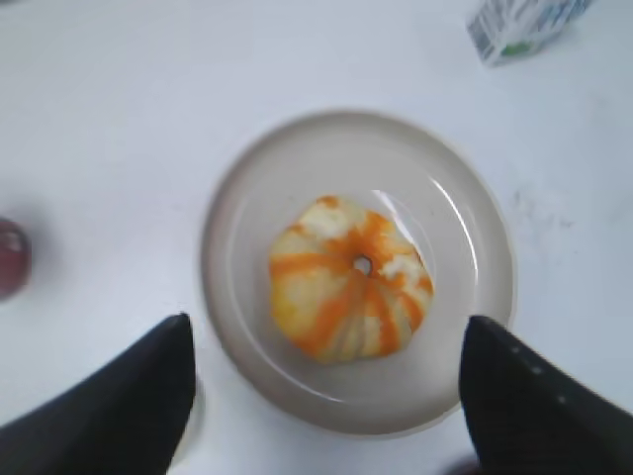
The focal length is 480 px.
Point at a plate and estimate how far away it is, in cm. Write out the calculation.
Location: (465, 213)
Opposite edges: (274, 403), (434, 137)
Apparent size = √((434 - 274)² + (403 - 137)²) = 310 px
Actual size ≈ 23.0 cm
Distance from the camera = focal length × actual size / apparent size = 480 × 23.0 / 310 = 35.6 cm
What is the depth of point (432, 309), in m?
0.357
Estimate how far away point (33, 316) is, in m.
0.329
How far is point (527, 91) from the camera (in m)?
0.425
